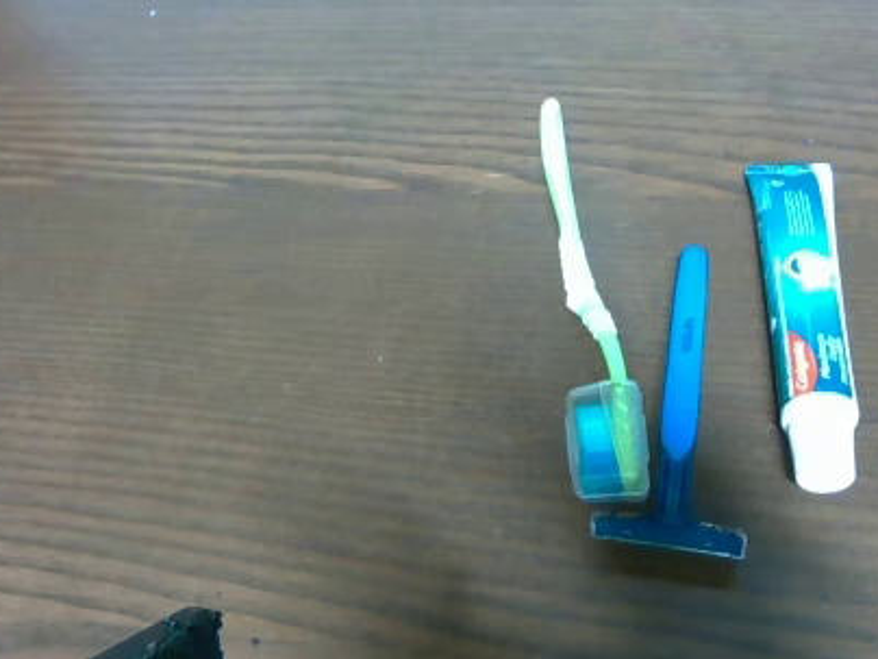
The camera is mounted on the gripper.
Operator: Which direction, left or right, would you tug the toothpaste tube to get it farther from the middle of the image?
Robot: right
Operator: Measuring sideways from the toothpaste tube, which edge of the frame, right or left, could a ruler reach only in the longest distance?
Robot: left
